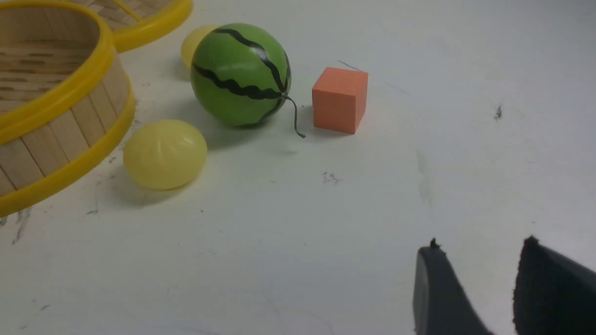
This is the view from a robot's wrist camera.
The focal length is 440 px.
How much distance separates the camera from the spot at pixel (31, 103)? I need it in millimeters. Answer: 295 millimeters.
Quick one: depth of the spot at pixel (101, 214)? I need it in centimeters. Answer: 31.0 centimeters.
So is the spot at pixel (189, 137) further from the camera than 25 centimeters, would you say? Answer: Yes.
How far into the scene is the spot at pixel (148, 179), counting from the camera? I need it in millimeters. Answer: 304 millimeters.
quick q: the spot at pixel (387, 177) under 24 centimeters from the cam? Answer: No.
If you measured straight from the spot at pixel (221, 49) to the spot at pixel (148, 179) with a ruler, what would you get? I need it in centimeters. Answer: 10.4 centimeters.
